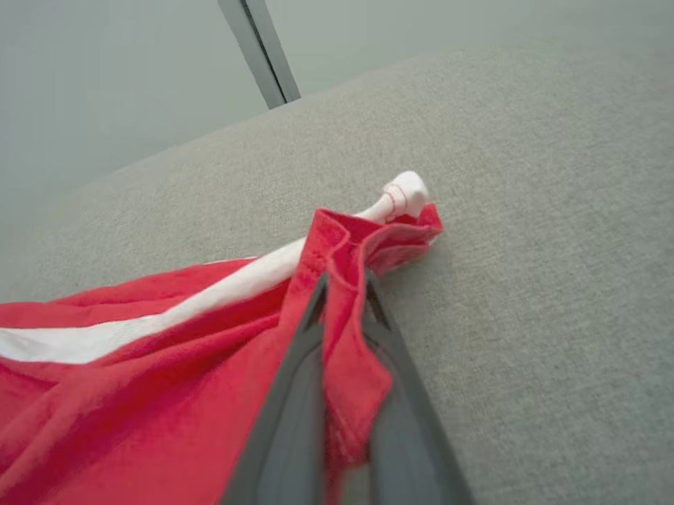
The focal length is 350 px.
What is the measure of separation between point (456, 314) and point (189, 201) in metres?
0.222

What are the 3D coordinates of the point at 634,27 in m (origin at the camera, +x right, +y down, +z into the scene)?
(0.236, -0.179, 0.266)

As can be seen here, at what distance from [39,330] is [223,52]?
24.71 inches

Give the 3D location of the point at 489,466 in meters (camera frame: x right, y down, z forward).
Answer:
(0.050, 0.070, 0.113)

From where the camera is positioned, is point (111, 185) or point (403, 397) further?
point (111, 185)

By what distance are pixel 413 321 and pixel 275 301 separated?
6.0cm

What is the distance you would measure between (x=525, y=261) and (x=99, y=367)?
190mm

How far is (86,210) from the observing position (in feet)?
1.118

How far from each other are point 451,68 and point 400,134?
113 millimetres

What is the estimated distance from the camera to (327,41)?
647 mm

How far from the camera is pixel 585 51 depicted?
0.257 meters

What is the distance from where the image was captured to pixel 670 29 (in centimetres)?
25.0

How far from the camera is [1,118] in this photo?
678 mm

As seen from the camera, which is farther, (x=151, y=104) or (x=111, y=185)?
(x=151, y=104)

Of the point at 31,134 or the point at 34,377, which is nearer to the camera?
the point at 34,377

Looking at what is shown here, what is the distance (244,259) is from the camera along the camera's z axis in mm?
198

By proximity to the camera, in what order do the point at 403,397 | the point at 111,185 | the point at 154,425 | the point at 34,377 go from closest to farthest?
the point at 403,397
the point at 154,425
the point at 34,377
the point at 111,185

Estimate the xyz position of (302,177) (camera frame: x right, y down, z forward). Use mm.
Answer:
(-24, -53, 248)

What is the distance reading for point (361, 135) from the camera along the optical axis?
0.866 ft

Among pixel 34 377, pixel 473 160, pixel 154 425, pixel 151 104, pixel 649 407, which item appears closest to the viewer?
pixel 649 407

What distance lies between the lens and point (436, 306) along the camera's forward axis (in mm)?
152

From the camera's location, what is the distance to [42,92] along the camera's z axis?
65.7cm

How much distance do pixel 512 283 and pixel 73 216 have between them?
393 millimetres
